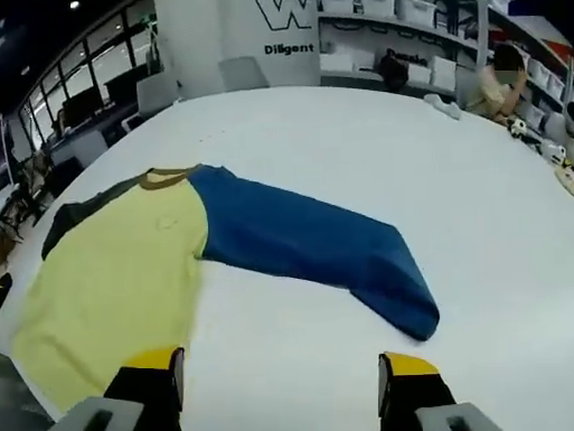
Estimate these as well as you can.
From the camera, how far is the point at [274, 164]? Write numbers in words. thirty-nine centimetres
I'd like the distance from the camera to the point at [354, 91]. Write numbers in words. eighty-five centimetres
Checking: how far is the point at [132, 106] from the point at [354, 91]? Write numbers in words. two hundred eleven centimetres
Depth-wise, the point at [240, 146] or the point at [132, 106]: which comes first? the point at [240, 146]
